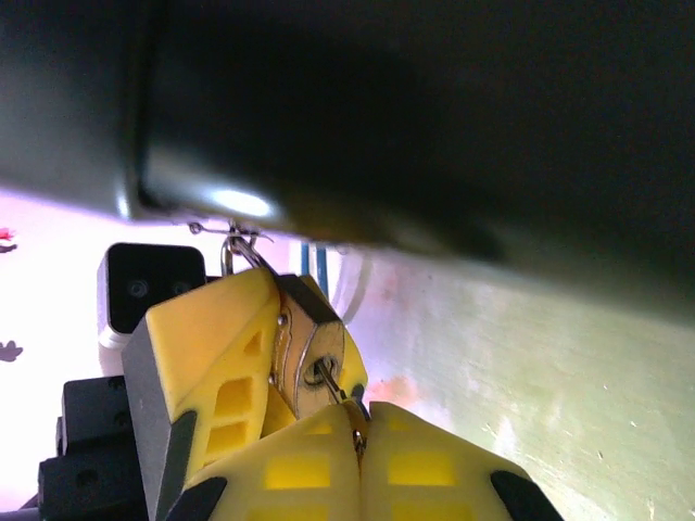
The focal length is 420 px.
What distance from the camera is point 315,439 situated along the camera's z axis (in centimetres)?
7.5

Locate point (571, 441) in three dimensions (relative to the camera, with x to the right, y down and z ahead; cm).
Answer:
(6.5, 5.3, 12.3)

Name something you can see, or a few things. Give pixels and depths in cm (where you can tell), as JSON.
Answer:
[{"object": "padlock", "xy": [310, 347], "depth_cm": 9.9}, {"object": "key", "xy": [339, 396]}]

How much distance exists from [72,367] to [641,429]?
0.719 meters

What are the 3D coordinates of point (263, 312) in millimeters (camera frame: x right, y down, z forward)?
(-21, 12, 104)

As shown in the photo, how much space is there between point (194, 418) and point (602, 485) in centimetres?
10.8

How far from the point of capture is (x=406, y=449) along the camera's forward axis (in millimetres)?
71

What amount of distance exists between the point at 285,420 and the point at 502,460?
0.066 meters

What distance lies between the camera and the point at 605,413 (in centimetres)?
11.2

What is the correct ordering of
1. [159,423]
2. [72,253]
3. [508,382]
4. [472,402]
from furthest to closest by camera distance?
[72,253] → [472,402] → [508,382] → [159,423]

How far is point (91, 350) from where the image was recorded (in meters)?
0.633

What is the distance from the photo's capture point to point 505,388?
15.3 centimetres

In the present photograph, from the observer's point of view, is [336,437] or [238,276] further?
[238,276]

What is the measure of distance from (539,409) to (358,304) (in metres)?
0.192

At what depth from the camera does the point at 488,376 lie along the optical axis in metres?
0.163

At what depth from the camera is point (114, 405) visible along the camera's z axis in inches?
5.69

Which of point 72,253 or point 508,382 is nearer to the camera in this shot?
point 508,382

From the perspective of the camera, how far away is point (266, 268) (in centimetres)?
11.3
